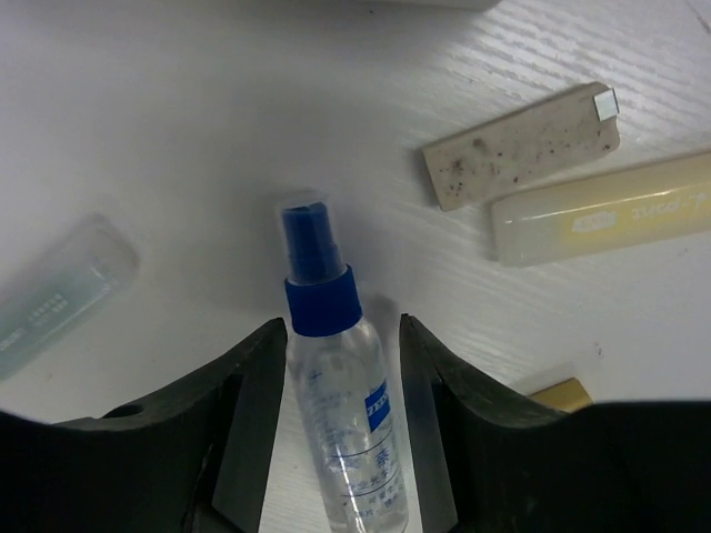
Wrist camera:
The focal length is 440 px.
How far left or right should I steer the arm to line up with the yellow marker near <646, 204>, in centimetres?

right: 9.3 centimeters

